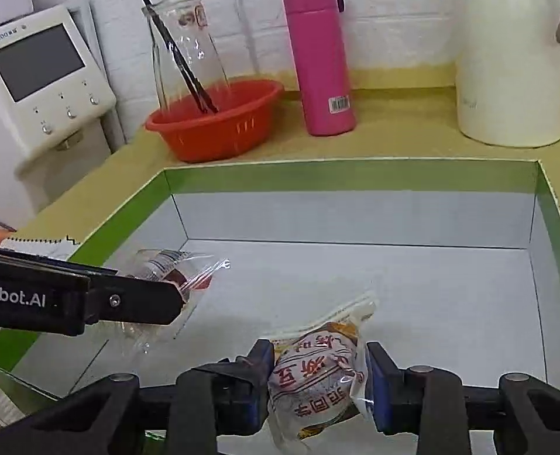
Question: For this image, determine the depth of the surface at x=357, y=192. I need it in metres. Leave out the unit.
Answer: 0.294

Question: What is the true 3D distance from the surface at x=391, y=419 to the surface at x=363, y=178? I need it in metres. Leave out the unit.
Answer: 0.216

Question: Give the depth of the surface at x=349, y=152 relative to the camera. I need it in metres. Leave out the unit.
Answer: 0.481

